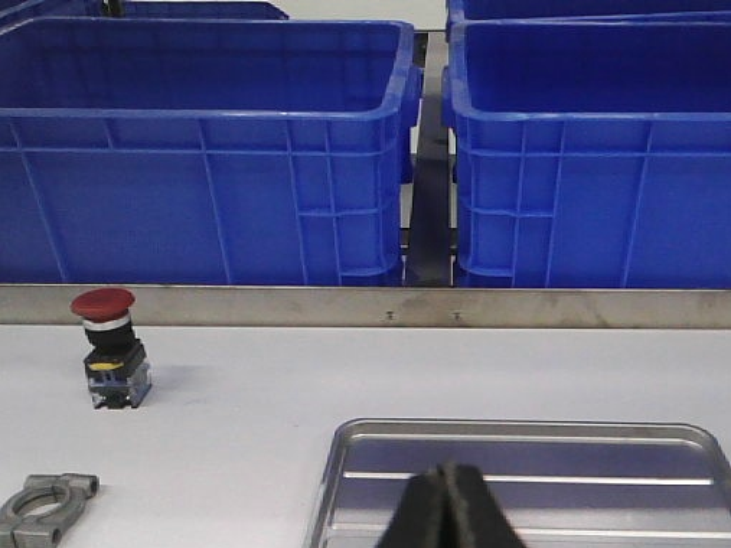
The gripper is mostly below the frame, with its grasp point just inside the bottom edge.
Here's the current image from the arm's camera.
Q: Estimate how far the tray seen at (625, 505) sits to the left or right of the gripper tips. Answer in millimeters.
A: Should be 103 millimeters right.
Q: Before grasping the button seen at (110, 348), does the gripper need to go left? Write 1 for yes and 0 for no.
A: 1
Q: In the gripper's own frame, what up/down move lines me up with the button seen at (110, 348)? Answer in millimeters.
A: Shift 108 millimeters down.
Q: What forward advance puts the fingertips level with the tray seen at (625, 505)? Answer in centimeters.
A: Still 24 centimeters.
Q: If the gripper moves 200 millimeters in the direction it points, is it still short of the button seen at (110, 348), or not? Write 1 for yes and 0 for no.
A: 1
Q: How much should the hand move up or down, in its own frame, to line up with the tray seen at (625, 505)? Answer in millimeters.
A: You'd move 161 millimeters down.
